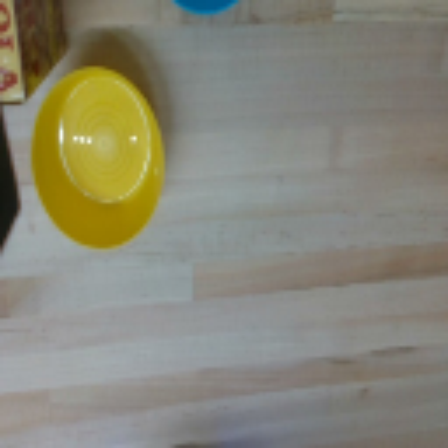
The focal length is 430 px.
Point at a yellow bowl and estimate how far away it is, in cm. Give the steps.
Position in the image: (103, 155)
Opposite edges: (33, 157), (162, 157)
Apparent size = 162 - 33 = 129 px
Physical size ≈ 11.4 cm
Distance from the camera = focal length * physical size / apparent size = 430 * 11.4 / 129 = 38.0 cm
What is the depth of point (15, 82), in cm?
26.9
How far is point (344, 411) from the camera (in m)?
0.567
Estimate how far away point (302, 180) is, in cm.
46.1
